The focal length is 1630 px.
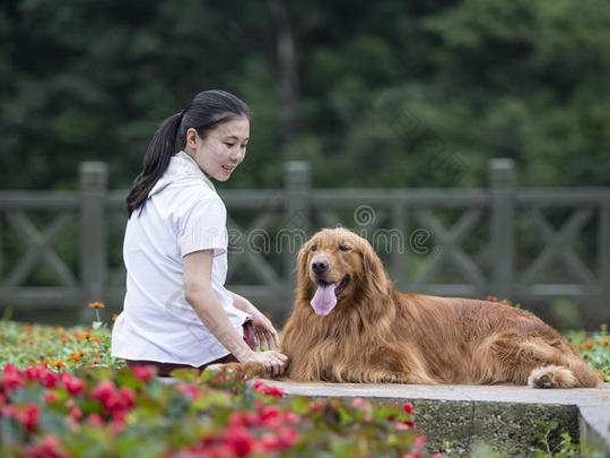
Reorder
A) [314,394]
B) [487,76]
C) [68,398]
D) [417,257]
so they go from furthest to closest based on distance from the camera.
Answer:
[487,76]
[417,257]
[314,394]
[68,398]

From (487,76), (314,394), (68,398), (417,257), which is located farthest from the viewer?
(487,76)

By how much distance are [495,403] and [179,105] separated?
28.2 meters

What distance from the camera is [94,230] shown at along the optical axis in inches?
782

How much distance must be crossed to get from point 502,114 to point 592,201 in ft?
39.7

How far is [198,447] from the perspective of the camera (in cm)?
437

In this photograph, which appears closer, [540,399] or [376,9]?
[540,399]

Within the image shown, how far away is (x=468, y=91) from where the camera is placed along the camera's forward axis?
3437cm

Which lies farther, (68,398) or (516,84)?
(516,84)

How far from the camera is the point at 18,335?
12123 millimetres

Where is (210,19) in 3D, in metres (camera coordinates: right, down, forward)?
(-1.98, -4.39, 34.35)

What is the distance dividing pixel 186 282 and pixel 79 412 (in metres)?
1.78

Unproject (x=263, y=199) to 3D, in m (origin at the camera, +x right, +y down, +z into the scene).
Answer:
(-0.50, -0.35, 19.69)

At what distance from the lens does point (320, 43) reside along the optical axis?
36843mm

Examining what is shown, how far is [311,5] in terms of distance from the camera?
3591cm

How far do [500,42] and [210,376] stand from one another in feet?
96.3

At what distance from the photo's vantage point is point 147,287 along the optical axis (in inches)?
286

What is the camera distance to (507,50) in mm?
35176

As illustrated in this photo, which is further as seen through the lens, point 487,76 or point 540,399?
point 487,76

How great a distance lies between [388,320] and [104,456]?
14.5 feet

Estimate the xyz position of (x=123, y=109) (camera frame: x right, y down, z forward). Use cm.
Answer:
(-381, -252, 3435)

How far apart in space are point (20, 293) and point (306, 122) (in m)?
15.4

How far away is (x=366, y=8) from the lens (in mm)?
36621
